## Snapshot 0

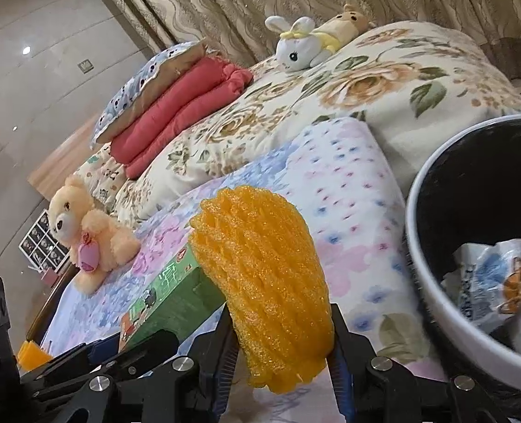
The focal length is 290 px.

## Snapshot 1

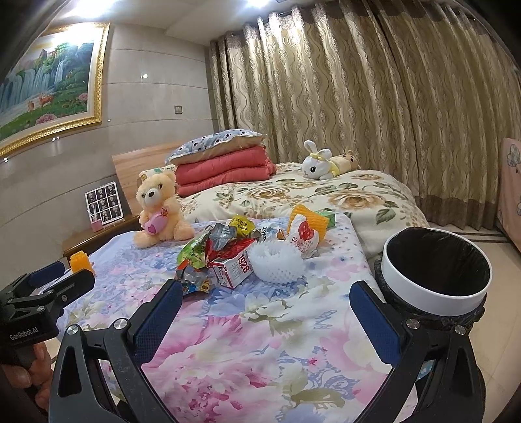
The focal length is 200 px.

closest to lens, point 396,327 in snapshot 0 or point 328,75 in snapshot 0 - point 396,327 in snapshot 0
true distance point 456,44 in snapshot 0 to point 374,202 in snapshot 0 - 58.2 cm
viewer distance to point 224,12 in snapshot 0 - 135.3 cm
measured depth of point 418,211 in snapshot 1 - 57.2 cm
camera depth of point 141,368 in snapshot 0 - 14.0 cm
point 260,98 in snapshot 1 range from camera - 159.5 cm
